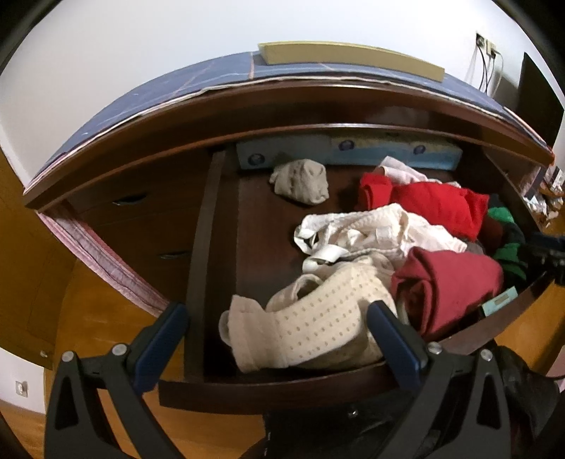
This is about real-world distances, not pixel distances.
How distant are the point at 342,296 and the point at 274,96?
0.150 m

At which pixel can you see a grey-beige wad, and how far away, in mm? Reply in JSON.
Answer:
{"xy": [300, 180], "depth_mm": 223}

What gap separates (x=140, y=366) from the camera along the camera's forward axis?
0.056m

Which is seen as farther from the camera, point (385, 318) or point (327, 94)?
point (327, 94)

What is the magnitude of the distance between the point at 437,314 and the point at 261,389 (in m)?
0.094

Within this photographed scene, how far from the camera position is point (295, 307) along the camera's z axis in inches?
3.56

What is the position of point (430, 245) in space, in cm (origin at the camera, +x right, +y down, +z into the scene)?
(11.6, 0.4, 13.5)

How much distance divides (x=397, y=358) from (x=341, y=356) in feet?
0.101

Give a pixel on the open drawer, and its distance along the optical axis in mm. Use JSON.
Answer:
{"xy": [198, 247], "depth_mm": 129}

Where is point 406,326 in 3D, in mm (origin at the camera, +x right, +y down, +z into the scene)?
(54, 36, 75)

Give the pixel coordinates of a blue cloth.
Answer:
[211, 81]

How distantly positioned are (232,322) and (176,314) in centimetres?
2.8

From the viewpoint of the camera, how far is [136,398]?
0.131 feet

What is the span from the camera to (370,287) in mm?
107

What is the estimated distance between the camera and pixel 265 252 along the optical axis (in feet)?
0.677

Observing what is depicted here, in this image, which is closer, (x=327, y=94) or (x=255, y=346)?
(x=255, y=346)

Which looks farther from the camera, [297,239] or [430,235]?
[297,239]

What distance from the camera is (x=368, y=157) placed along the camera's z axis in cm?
27.6

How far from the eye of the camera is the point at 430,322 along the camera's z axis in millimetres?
88

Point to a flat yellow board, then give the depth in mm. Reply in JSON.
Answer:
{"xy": [349, 59], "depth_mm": 220}

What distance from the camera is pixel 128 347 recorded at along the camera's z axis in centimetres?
6.2
